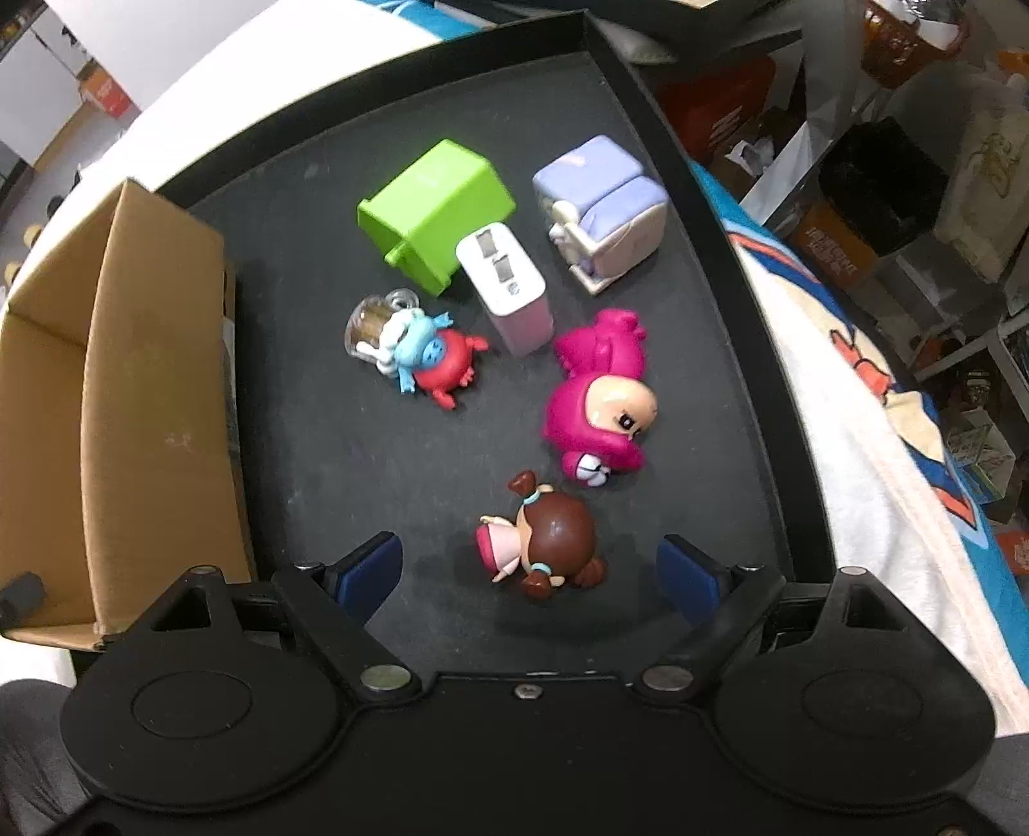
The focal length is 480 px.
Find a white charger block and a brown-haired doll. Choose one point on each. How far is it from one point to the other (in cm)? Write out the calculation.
White charger block: at (505, 277), depth ≈ 16.5 cm
Brown-haired doll: at (552, 535), depth ≈ 15.8 cm
Offset across the image ≈ 9.1 cm
Depth offset = 16.5 − 15.8 = 0.7 cm
Straight-line distance = √(offset across the image² + depth offset²) = √(9.1² + 0.7²) = 9.1 cm
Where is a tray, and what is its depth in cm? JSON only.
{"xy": [345, 460], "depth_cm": 20.3}
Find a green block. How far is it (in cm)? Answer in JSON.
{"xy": [448, 193], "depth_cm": 17.3}
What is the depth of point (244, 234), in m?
0.24
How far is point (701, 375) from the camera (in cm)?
19.5
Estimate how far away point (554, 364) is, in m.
0.20
